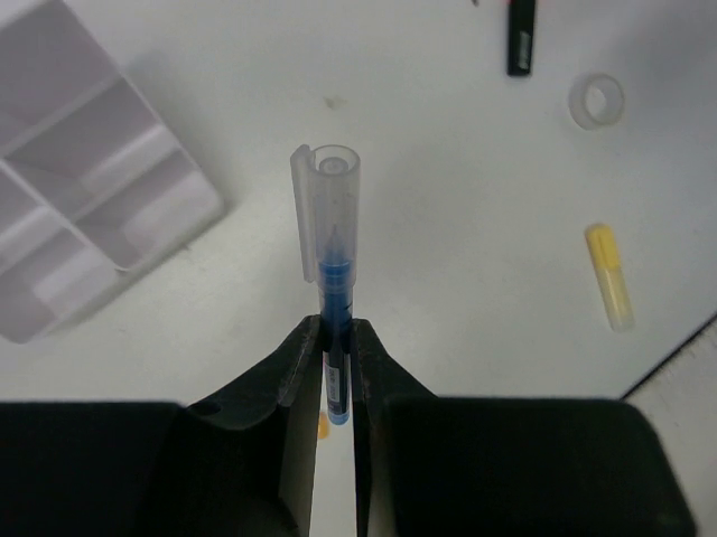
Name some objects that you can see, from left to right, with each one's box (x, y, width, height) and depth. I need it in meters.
- white compartment tray: [0, 0, 222, 342]; 0.381 m
- black marker: [508, 0, 28, 77]; 0.420 m
- clear tape roll: [569, 74, 56, 56]; 0.448 m
- yellow glue tube: [585, 224, 49, 107]; 0.454 m

